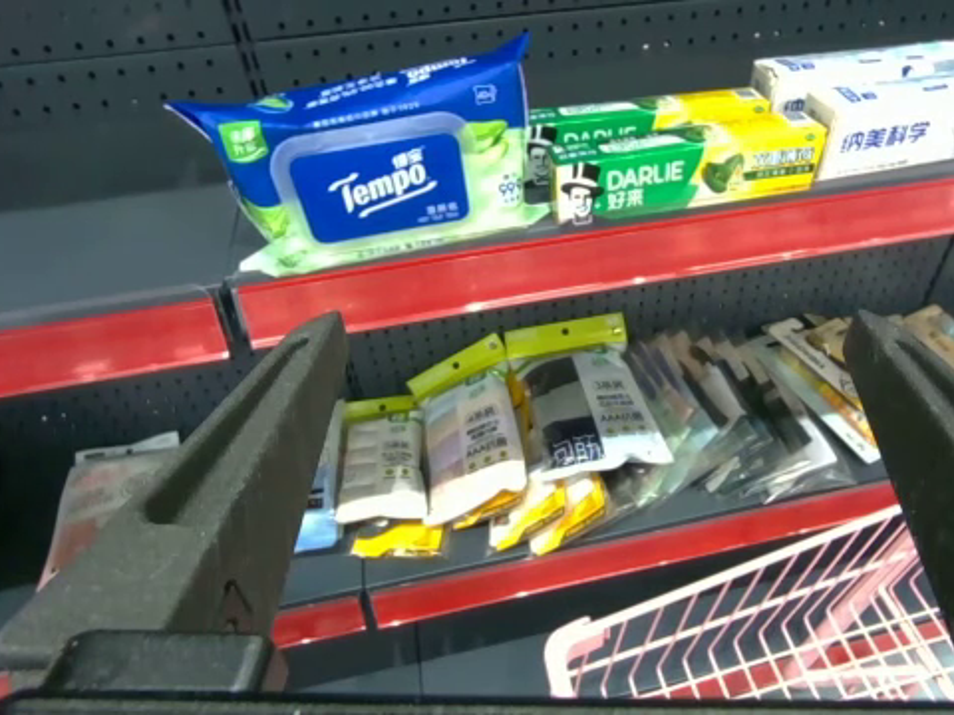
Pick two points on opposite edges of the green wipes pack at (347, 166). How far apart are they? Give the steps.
Real size ≈ 16.1 cm
Edges: (234, 188), (523, 133)
Size in the image = √((523 - 234)² + (188 - 133)²) = 294 px
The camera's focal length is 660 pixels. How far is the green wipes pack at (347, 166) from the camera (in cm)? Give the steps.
Distance = focal length × real size / size in the image = 660 × 16.1 / 294 = 36.1 cm
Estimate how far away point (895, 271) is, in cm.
93.3
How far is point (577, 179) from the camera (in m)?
0.402
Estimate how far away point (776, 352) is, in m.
0.864
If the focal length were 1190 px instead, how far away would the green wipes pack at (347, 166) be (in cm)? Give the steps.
Distance = focal length × real size / size in the image = 1190 × 16.1 / 294 = 65.2 cm
